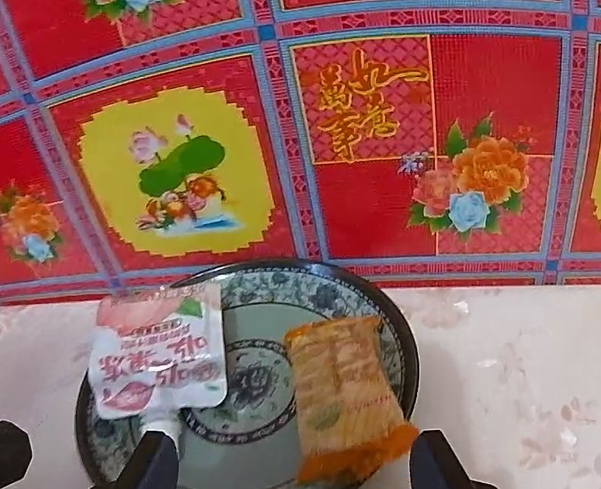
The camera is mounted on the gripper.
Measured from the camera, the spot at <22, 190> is 28.6 cm away.
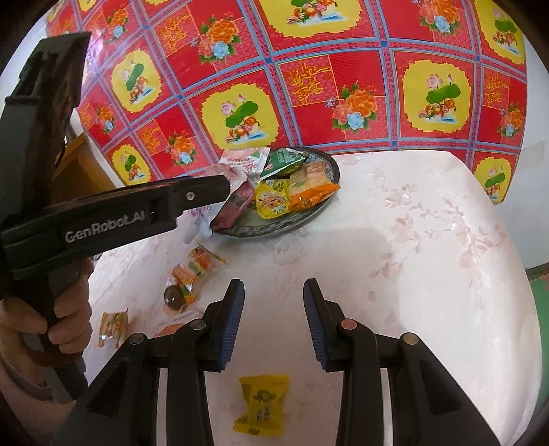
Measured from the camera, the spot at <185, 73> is 22.4 cm away.
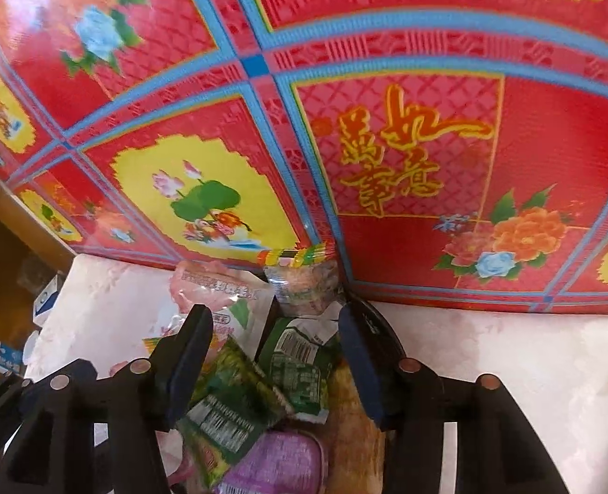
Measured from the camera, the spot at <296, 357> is 13.7 cm away.
